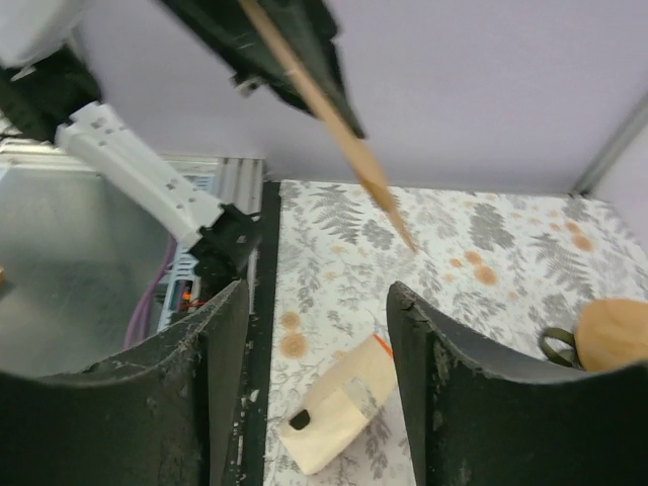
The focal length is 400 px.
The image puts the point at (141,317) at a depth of 56.1 cm.
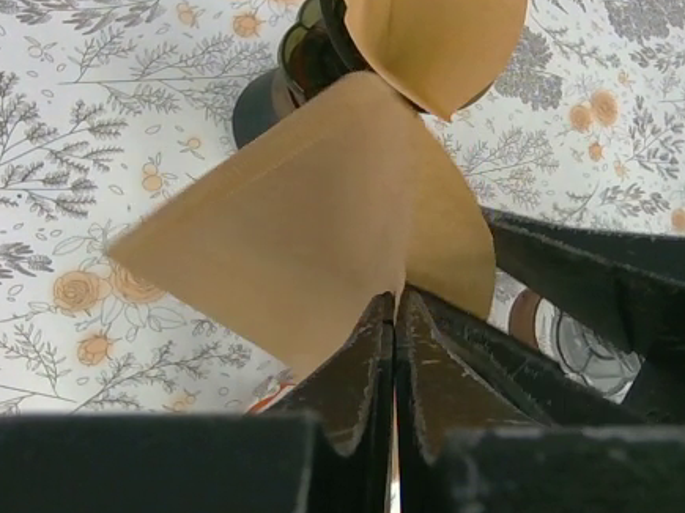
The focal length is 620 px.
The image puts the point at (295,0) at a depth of 50.6 cm.
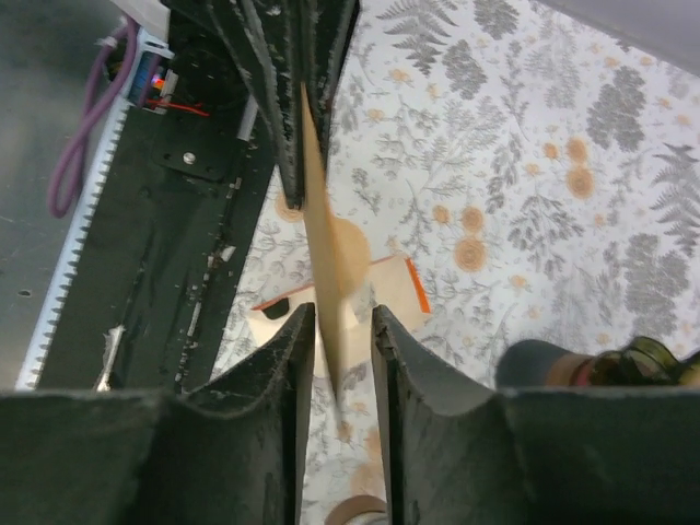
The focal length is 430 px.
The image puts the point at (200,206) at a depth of 41.6 cm.
